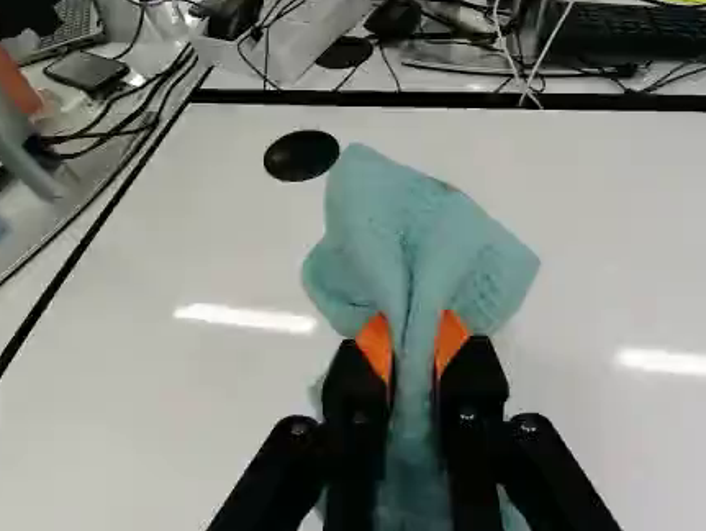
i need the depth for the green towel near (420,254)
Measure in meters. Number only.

0.153

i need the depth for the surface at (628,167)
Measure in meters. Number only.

0.377

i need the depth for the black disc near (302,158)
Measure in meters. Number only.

0.460

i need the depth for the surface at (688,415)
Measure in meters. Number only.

0.244

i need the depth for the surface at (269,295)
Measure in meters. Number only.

0.360

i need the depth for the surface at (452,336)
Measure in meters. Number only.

0.137

